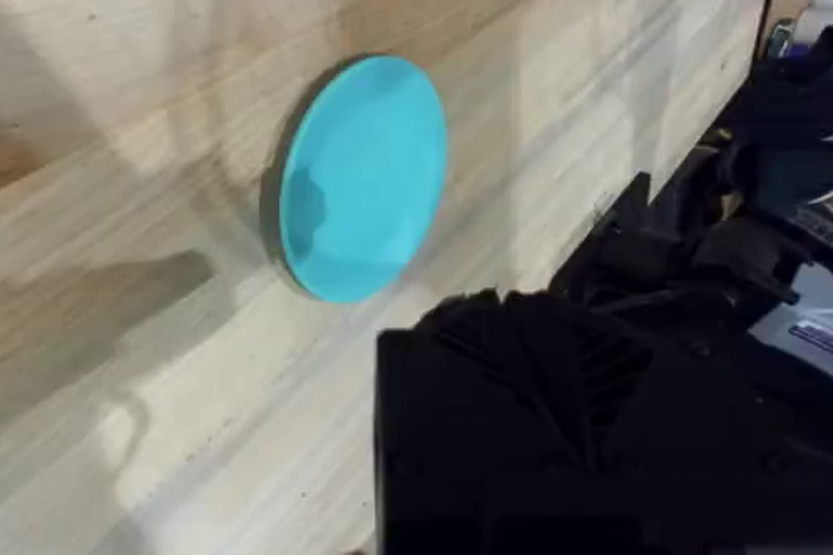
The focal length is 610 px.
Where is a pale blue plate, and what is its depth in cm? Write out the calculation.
Location: (363, 164)
Opposite edges: (330, 299), (395, 57)
Size in pixels = √((395 − 330)² + (299 − 57)²) = 251 px
True size ≈ 11.3 cm
Depth = focal length × true size / size in pixels = 610 × 11.3 / 251 = 27.5 cm
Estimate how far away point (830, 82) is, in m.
1.26
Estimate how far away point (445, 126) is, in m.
0.33
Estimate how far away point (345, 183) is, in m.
0.27
